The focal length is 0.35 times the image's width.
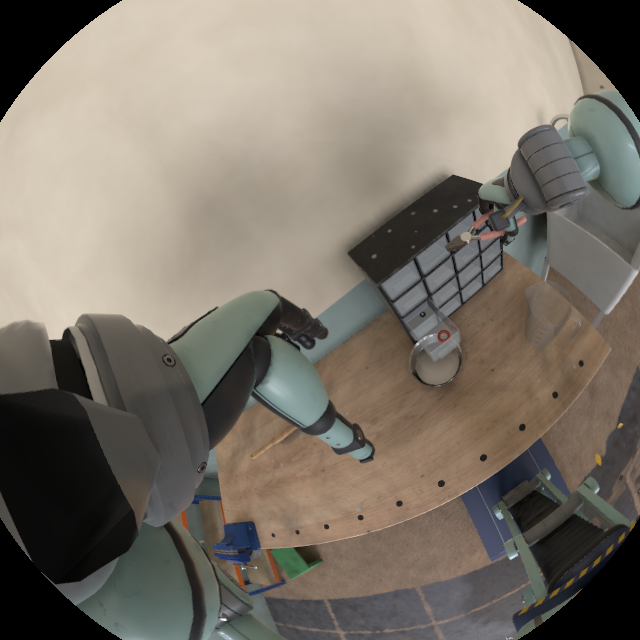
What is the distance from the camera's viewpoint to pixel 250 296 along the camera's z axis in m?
0.112

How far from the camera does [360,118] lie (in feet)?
1.166

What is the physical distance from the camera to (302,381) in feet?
0.303

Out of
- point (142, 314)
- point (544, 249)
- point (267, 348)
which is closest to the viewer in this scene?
point (267, 348)

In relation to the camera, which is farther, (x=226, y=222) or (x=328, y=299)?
(x=328, y=299)

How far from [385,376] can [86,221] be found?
920 mm

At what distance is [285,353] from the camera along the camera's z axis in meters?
0.091

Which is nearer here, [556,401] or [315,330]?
[315,330]

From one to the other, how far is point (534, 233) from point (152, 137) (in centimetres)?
157.5

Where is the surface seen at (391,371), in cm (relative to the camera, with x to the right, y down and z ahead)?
(21.4, 15.4, 64.6)

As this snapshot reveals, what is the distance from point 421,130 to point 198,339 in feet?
2.152

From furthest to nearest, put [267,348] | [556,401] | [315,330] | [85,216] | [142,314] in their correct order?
[142,314], [556,401], [85,216], [315,330], [267,348]

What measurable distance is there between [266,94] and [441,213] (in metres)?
0.458

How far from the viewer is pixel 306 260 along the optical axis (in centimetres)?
56.6

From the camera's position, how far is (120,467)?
0.034ft

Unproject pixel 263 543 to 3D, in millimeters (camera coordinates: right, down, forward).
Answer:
(-207, 819, 523)

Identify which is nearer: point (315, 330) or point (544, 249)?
point (315, 330)

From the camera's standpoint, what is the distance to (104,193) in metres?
0.278

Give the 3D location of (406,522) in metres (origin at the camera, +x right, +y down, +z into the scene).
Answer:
(0.526, 1.232, 0.916)

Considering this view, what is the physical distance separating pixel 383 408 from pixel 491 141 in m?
0.937

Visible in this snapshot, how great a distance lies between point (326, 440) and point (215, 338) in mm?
83

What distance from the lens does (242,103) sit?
0.279 m

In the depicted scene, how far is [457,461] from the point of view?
40.3cm
